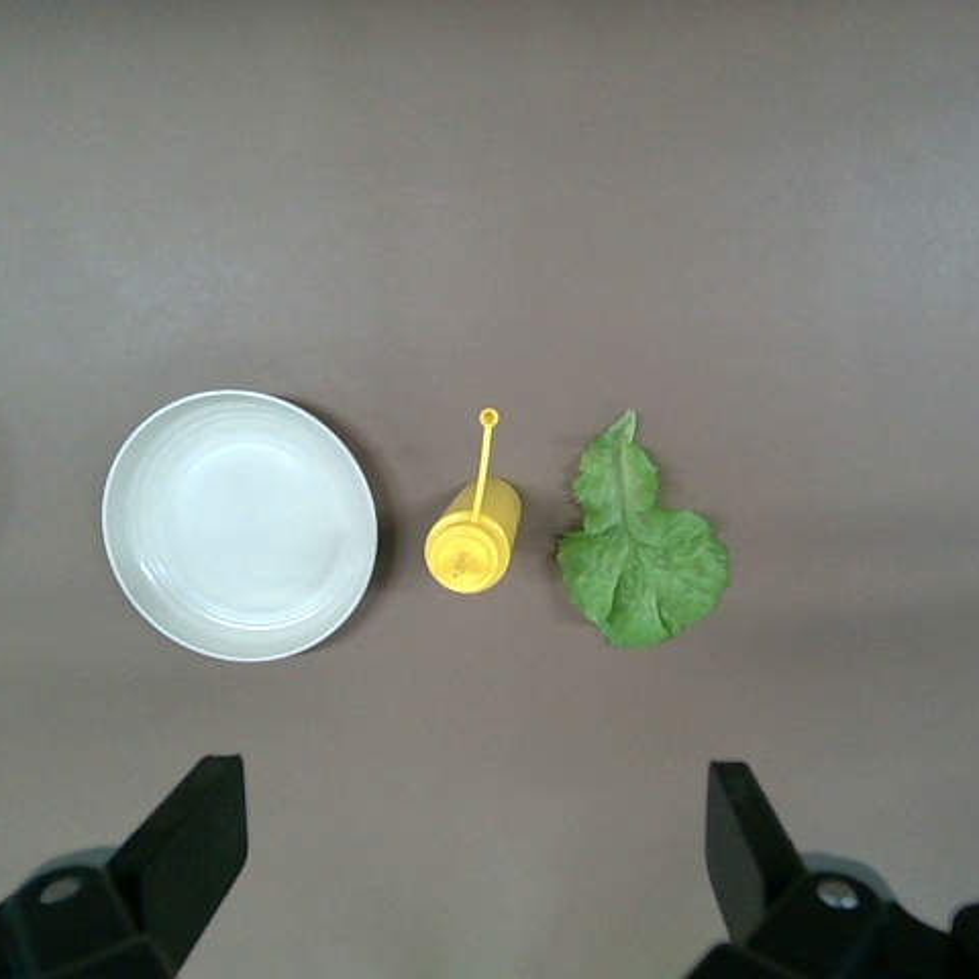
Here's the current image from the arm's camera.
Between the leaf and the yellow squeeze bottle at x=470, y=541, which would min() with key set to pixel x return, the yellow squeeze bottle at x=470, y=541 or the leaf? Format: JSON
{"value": "the yellow squeeze bottle"}

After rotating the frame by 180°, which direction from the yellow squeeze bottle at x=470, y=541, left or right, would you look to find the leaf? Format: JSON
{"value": "left"}

